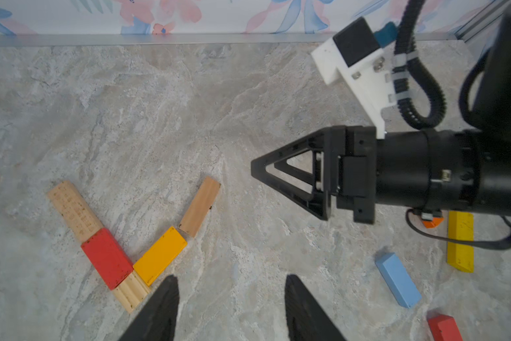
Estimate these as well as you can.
The yellow block @ 155,260 width? about 29 mm
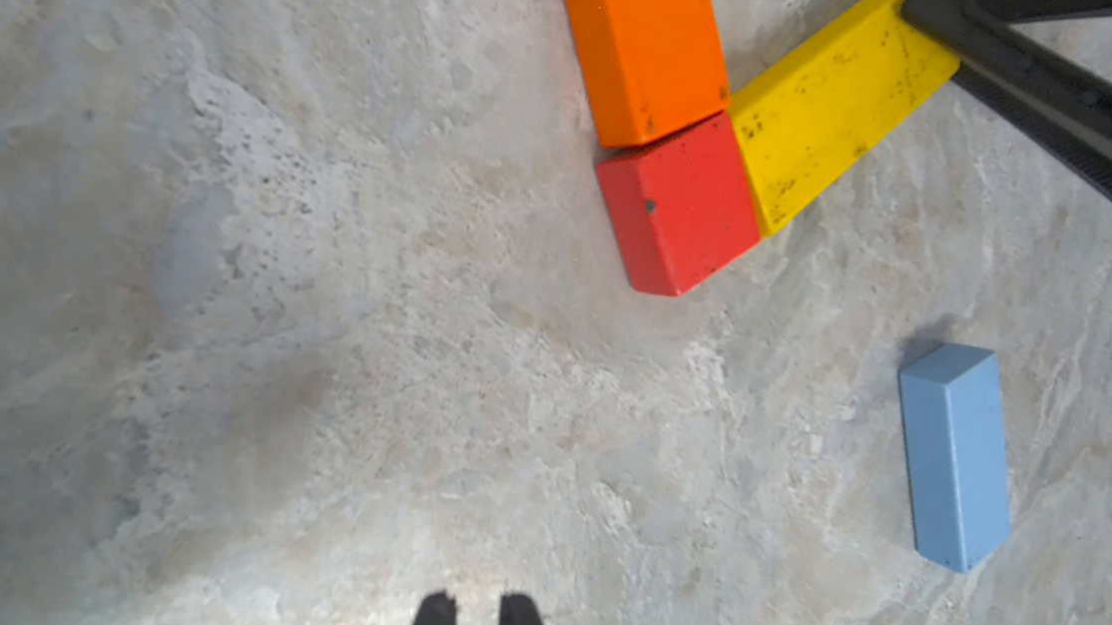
The small red square block @ 677,190 width? about 32 mm
